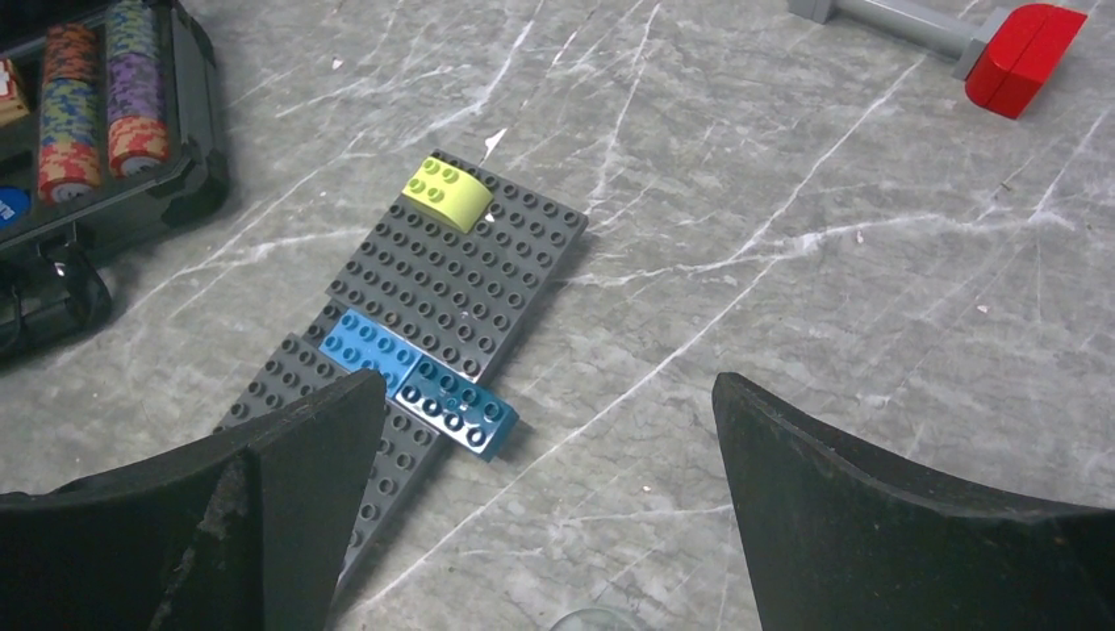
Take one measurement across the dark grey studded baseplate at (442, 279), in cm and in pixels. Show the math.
Real size ≈ 12.3 cm
Edge pixels: (407, 338), (504, 180)
Size in the image = √((504 − 407)² + (338 − 180)²) = 185 px
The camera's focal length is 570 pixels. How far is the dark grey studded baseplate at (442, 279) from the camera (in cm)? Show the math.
Depth = focal length × real size ÷ size in the image = 570 × 12.3 ÷ 185 = 37.9 cm
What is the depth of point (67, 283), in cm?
39.5
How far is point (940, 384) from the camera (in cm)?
31.2
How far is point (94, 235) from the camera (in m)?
0.408
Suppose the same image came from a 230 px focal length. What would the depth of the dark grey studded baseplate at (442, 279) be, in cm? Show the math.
Depth = focal length × real size ÷ size in the image = 230 × 12.3 ÷ 185 = 15.3 cm
